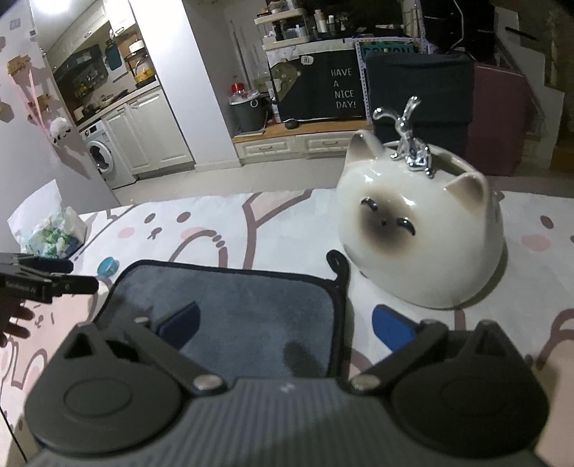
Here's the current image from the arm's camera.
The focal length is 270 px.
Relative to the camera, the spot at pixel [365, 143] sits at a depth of 21.0 centimetres.
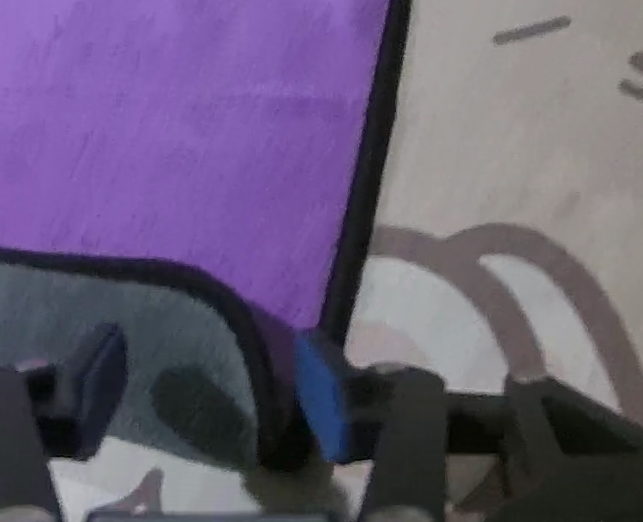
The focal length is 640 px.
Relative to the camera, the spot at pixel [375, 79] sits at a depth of 24.1 centimetres.
